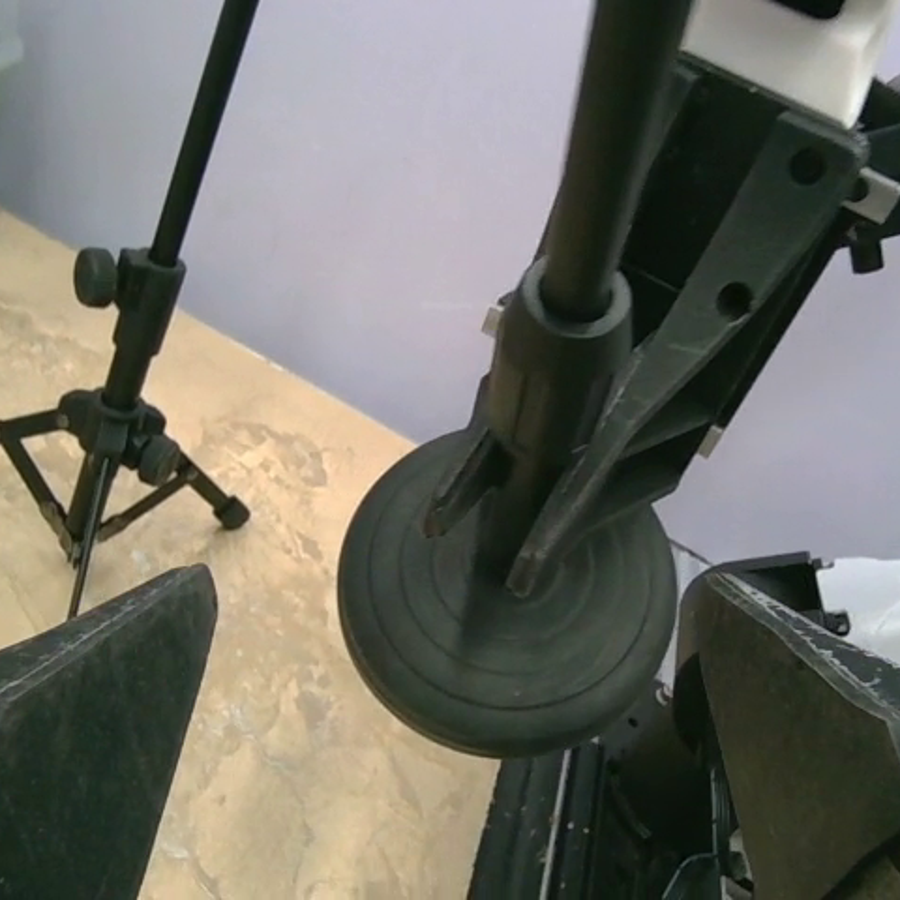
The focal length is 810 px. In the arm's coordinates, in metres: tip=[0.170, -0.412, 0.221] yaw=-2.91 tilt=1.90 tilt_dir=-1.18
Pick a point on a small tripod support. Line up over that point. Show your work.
Small tripod support: at (132, 280)
Going straight down, the gripper lands at: (452, 587)
Error right in the picture ~ -0.118 m
Error up in the picture ~ 0.174 m
Picture right, in the arm's axes = (cos(yaw), sin(yaw)) = (cos(-2.91), sin(-2.91)) = (-0.973, -0.230)
Picture up, in the arm's axes = (-sin(yaw), cos(yaw)) = (0.230, -0.973)
Move = error right * picture right + error up * picture up = -0.118 * (-0.973, -0.230) + 0.174 * (0.230, -0.973) = (0.155, -0.142) m
Target = tip + move = (0.170, -0.412) + (0.155, -0.142) = (0.325, -0.554) m
Distance to move = sqrt(0.155**2 + (-0.142)**2) = 0.210 m
Lined up before the move (within 0.02 m)? 0.210 >= 0.02, so no
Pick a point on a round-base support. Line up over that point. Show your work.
Round-base support: at (507, 674)
Going straight down, the gripper lands at: (452, 587)
Error right in the picture ~ 0.041 m
Error up in the picture ~ 0.056 m, after correcting for the viewing angle (in raw pixels, the point is below the landing spot)
Picture right, in the arm's axes = (cos(yaw), sin(yaw)) = (cos(-2.91), sin(-2.91)) = (-0.973, -0.230)
Picture up, in the arm's axes = (-sin(yaw), cos(yaw)) = (0.230, -0.973)
Move = error right * picture right + error up * picture up = 0.041 * (-0.973, -0.230) + 0.056 * (0.230, -0.973) = (-0.027, -0.064) m
Target = tip + move = (0.170, -0.412) + (-0.027, -0.064) = (0.143, -0.476) m
Distance to move = sqrt((-0.027)**2 + (-0.064)**2) = 0.069 m
Lined up before the move (within 0.02 m)? 0.069 >= 0.02, so no
